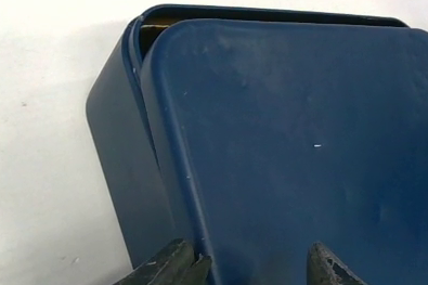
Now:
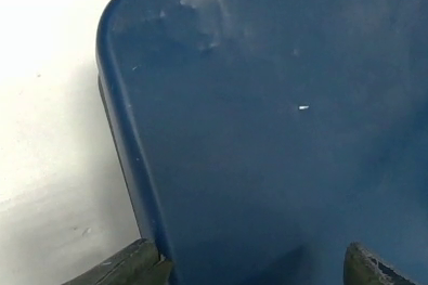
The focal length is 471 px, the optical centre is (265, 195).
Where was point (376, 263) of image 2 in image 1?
on the gripper
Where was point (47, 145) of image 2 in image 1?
[34, 175]
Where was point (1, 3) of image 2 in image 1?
out of view
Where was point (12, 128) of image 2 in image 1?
out of view
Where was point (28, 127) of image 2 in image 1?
[16, 156]
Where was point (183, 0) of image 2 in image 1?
moved
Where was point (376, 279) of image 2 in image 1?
on the gripper
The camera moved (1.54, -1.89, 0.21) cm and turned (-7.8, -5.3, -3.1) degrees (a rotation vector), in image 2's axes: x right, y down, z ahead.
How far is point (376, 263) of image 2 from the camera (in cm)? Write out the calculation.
Same point in image 1: it moves with the camera, so can't triangulate
Depth ≈ 11.9 cm
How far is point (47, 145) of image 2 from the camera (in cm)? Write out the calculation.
Same point in image 1: (34, 175)
Lens distortion: small
With the camera's turn undone = (34, 175) rotated by (7.8, 5.3, 3.1) degrees = (86, 101)
Shift in y = 101 − 145 = -44 px
Pixels from centre = 101 − 195 = -94 px
Depth = (focal length × move down − pixels from centre × move ahead) / shift = (471 × (-1.89) − (-94) × 0.21) / (-44) = (-890.19 − (-19.74)) / (-44) = -870.45 / (-44) = 19.8 cm
